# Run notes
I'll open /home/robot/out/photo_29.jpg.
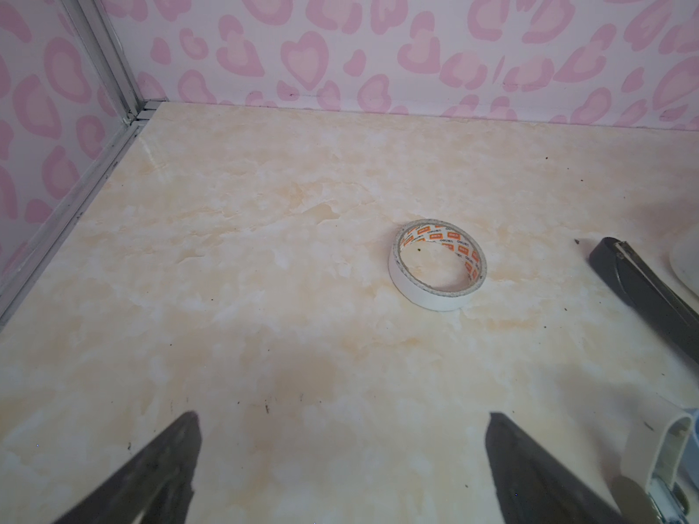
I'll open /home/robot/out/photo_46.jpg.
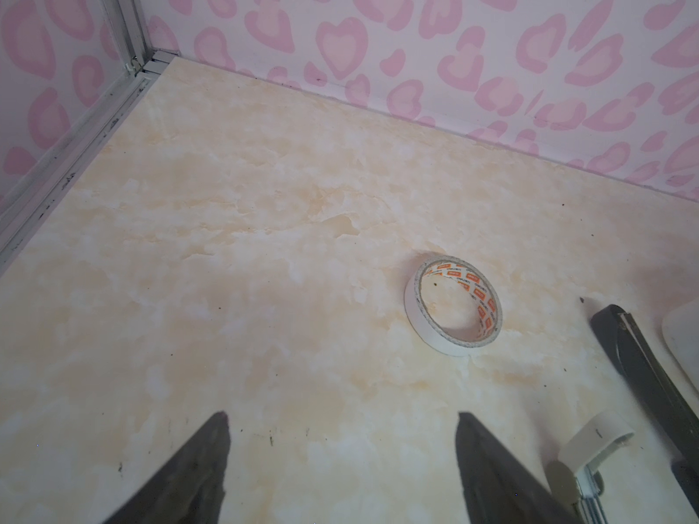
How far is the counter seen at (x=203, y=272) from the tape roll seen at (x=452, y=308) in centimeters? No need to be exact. 25 cm.
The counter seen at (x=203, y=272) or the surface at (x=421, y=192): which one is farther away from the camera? The surface at (x=421, y=192).
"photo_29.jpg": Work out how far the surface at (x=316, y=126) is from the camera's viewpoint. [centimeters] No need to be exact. 45 cm.
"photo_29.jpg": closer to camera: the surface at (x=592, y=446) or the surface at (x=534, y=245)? The surface at (x=592, y=446).
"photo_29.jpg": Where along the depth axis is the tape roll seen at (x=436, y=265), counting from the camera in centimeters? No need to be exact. 31 cm.
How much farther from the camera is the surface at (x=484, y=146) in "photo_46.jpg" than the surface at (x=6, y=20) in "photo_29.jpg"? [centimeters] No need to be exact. 17 cm.
